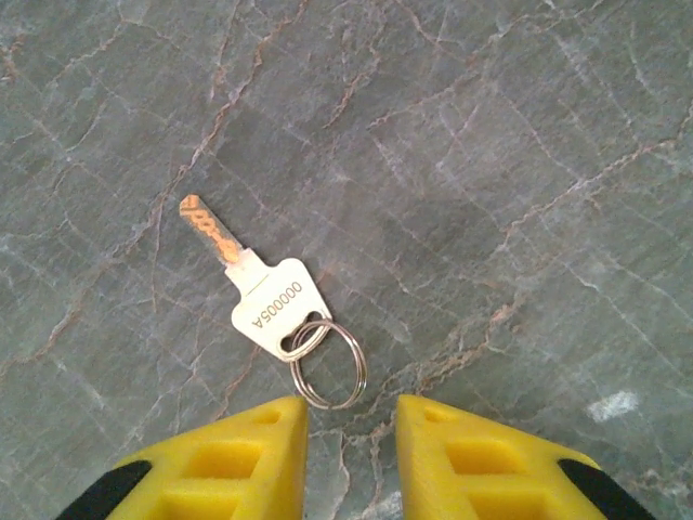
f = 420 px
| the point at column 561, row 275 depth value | 98 mm |
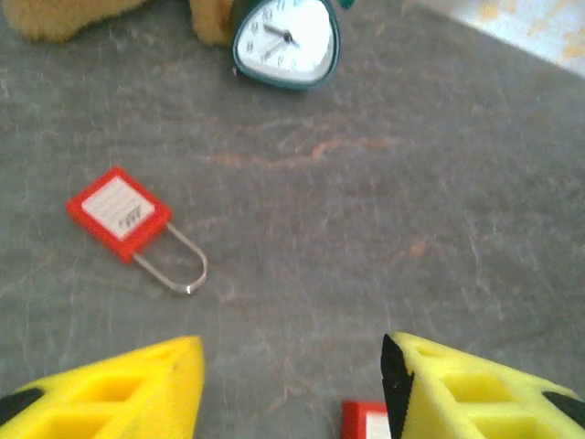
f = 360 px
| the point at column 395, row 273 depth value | 275 mm |
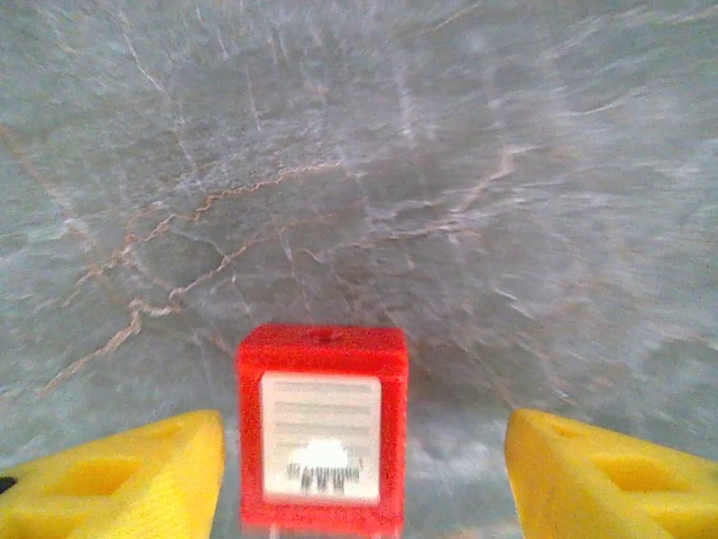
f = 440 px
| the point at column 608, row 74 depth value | 103 mm |
